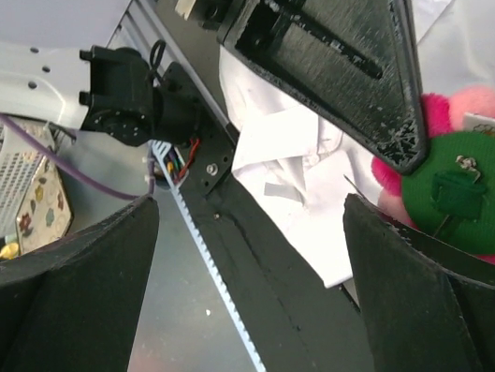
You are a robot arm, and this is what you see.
<question>Looking at the gripper, is the garment at <489, 32> off to its left or its right?</question>
<answer>Right</answer>
<question>gripper pushed 6.4 inches where it points... still short of the garment at <489, 32>? Return a boolean.</question>
<answer>False</answer>
